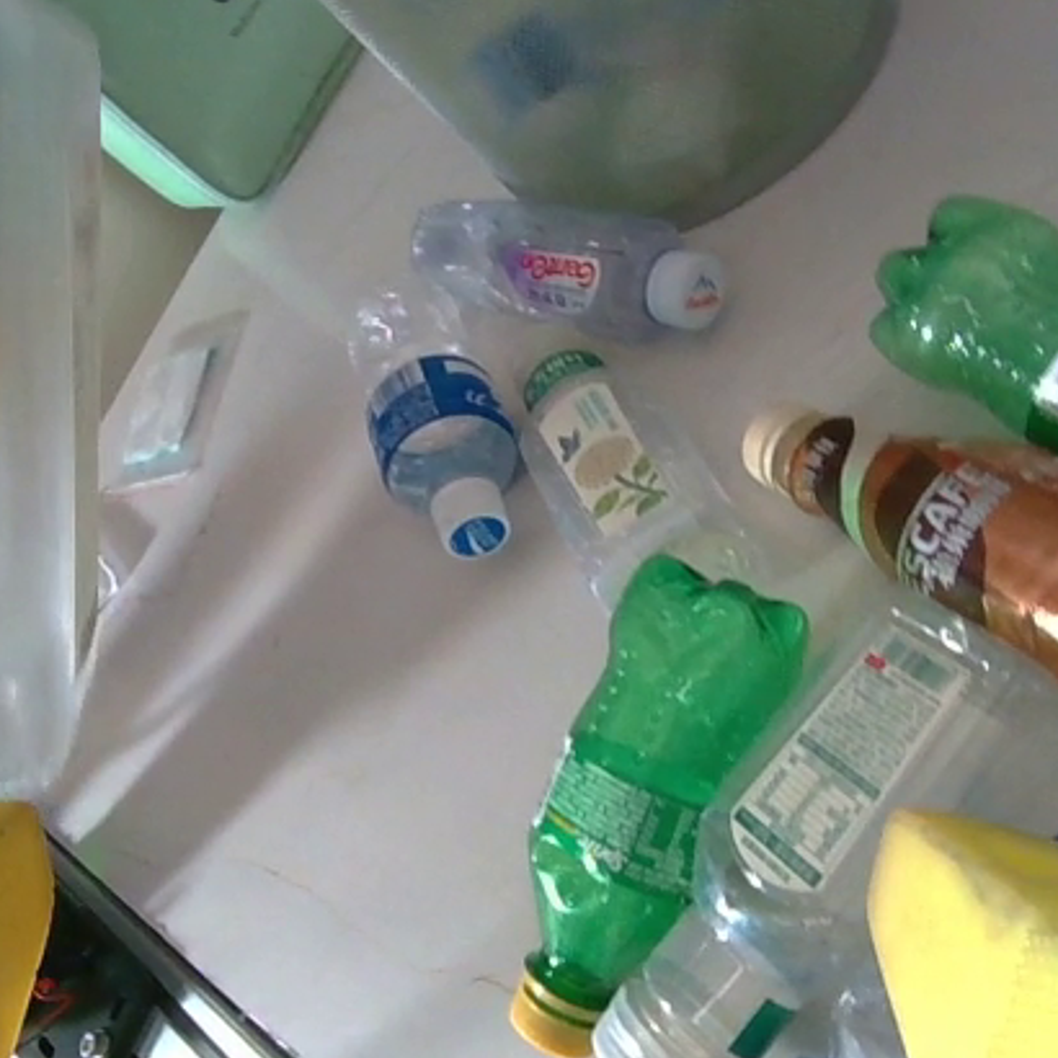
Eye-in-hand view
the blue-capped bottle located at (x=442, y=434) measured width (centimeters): 6.0
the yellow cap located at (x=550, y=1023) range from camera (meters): 0.319
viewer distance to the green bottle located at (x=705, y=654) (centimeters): 31.0
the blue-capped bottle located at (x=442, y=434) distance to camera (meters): 0.440
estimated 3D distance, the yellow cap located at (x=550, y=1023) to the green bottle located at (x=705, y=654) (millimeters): 127
